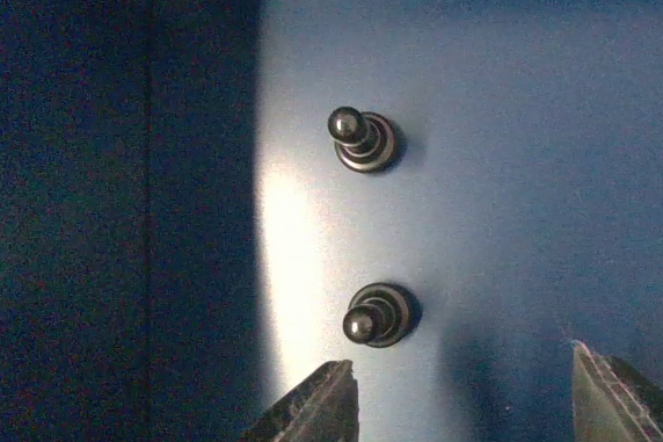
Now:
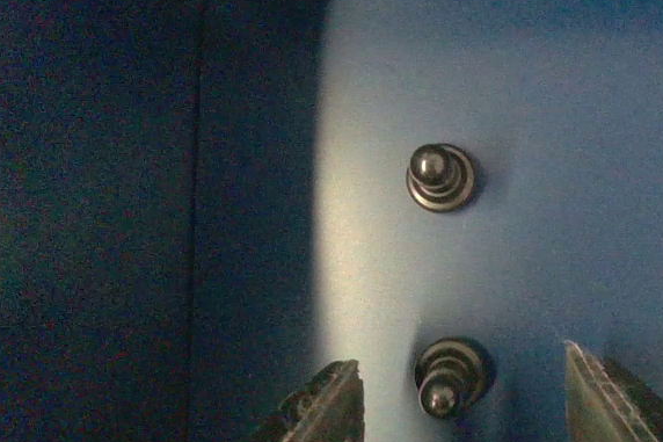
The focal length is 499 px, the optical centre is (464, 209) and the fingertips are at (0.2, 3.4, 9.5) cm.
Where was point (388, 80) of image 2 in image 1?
[318, 61]
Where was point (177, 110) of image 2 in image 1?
[130, 113]
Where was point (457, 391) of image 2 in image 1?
[376, 320]
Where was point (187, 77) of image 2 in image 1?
[137, 74]
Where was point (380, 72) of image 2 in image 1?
[310, 54]
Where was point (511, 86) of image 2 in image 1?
[427, 60]
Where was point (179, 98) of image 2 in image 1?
[131, 100]
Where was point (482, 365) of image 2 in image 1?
[408, 306]
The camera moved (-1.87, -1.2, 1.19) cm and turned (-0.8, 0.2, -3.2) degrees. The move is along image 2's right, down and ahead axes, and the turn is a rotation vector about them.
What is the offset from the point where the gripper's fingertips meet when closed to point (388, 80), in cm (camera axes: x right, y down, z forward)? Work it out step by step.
Match in image 1: (318, 61)
Lens distortion: small
With the camera's turn undone = (318, 61) rotated by (0.8, -0.2, 3.2) degrees = (324, 45)
Shift in x = 324 - 388 = -64 px
Pixels from centre = 324 - 464 = -140 px
Depth = (focal length * move right - pixels from centre * move ahead) / shift = (499 * (-1.87) - (-140) * 1.19) / (-64) = (-933.13 - (-166.6)) / (-64) = -766.53 / (-64) = 12.0 cm
Right of the camera = (x - centre x) * depth / focal length = (388 - 464) * 12.0 / 499 = -1.8 cm
Down from the camera = (y - centre y) * depth / focal length = (80 - 209) * 12.0 / 499 = -3.1 cm
Offset = (right, down, depth) - fingertips = (-1.8, -3.1, 12.0) - (0.2, 3.4, 9.5) = (-2.0, -6.5, 2.5) cm
Between the fingers? no
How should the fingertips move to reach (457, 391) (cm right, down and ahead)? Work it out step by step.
Match in image 1: (376, 320)
Lens distortion: small
With the camera's turn undone = (376, 320) rotated by (0.8, -0.2, 3.2) degrees = (369, 308)
Shift in x = 369 - 457 = -88 px
Pixels from centre = 369 - 464 = -95 px
Depth = (focal length * move right - pixels from centre * move ahead) / shift = (499 * (-1.87) - (-95) * 1.19) / (-88) = (-933.13 - (-113.05)) / (-88) = -820.08 / (-88) = 9.3 cm
Right of the camera = (x - centre x) * depth / focal length = (457 - 464) * 9.3 / 499 = -0.1 cm
Down from the camera = (y - centre y) * depth / focal length = (391 - 209) * 9.3 / 499 = 3.4 cm
Offset = (right, down, depth) - fingertips = (-0.1, 3.4, 9.3) - (0.2, 3.4, 9.5) = (-0.3, 0.0, -0.2) cm
Between the fingers? yes
